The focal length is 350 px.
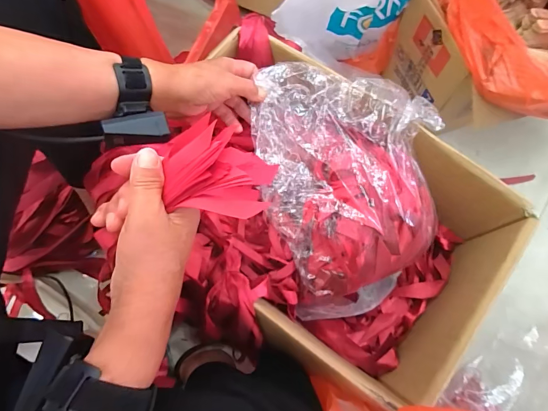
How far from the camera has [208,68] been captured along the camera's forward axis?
431mm

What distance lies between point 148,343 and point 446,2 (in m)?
0.68

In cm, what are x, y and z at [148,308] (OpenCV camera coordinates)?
(-9.2, 7.5, 25.5)

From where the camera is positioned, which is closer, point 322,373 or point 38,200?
point 322,373

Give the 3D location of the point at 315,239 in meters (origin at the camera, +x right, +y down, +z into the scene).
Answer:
(0.056, 0.045, 0.465)

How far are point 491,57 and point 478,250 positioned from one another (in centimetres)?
30.3

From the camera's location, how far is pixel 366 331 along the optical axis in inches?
22.82

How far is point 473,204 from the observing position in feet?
1.72

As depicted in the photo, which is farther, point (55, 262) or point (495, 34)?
point (55, 262)

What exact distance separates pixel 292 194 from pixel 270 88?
153 millimetres

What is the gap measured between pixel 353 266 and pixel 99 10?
20.19 inches

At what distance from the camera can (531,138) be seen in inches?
30.89

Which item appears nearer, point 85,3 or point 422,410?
point 422,410

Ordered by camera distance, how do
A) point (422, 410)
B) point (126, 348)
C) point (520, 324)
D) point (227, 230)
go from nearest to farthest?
point (126, 348), point (422, 410), point (227, 230), point (520, 324)

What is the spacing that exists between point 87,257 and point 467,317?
718 mm

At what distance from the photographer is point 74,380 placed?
0.797ft

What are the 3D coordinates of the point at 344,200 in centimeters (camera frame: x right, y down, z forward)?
(9.2, -0.6, 44.9)

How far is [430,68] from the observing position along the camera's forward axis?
659 mm

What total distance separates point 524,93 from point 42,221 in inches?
34.24

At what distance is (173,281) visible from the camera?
0.891ft

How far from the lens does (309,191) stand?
0.47 meters

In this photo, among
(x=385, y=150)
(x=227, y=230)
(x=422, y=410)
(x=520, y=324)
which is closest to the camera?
(x=422, y=410)

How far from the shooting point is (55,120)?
1.187 ft
